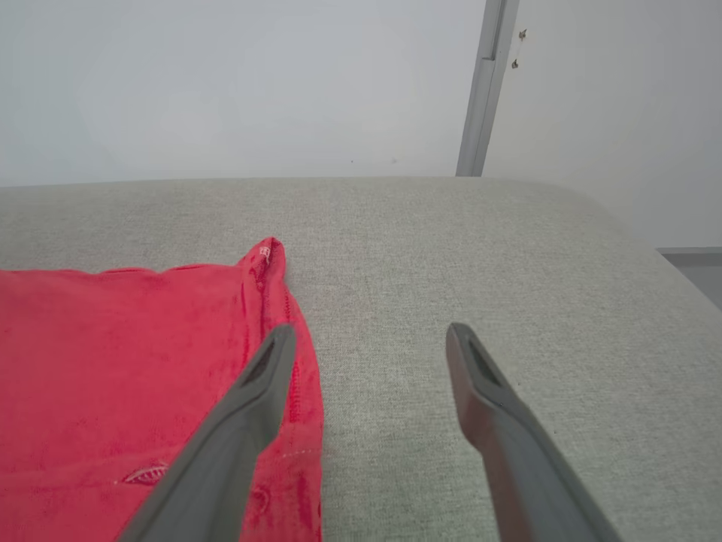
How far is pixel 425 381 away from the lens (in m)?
0.204

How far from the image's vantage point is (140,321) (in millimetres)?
222

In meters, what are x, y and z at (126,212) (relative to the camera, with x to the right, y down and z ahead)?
(-0.211, -0.052, 0.332)

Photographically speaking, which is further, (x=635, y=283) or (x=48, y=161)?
(x=48, y=161)

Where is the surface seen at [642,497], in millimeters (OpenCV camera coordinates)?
(129, 104, 165)

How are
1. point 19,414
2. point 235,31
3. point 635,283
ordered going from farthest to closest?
point 235,31, point 635,283, point 19,414

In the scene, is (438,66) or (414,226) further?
(438,66)

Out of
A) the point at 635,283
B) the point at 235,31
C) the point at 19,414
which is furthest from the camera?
the point at 235,31

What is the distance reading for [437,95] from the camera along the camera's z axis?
54.1 cm

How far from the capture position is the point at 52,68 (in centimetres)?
45.5

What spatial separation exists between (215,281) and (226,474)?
0.653 feet

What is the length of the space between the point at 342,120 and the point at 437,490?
0.501m

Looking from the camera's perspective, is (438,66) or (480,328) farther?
(438,66)

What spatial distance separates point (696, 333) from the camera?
0.245 meters

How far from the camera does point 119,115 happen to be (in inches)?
19.75

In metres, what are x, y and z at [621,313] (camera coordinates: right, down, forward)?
(0.181, 0.030, 0.255)

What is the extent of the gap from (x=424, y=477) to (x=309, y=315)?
11.1 cm

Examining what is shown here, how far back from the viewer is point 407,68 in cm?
51.3

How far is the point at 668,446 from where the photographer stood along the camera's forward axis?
7.26 inches

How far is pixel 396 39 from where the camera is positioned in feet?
1.600

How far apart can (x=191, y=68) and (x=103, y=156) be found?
0.617 ft

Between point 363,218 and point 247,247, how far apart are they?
10.3 centimetres

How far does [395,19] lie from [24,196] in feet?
1.540
